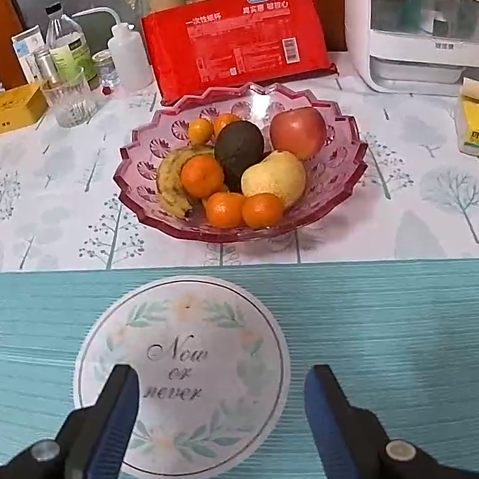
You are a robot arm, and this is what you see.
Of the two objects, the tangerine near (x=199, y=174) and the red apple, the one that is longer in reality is the red apple.
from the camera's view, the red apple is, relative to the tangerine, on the right.
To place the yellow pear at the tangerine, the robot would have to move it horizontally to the left in the image.
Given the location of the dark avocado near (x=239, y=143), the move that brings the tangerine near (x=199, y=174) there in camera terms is 4 centimetres to the right, 5 centimetres up and 3 centimetres forward.
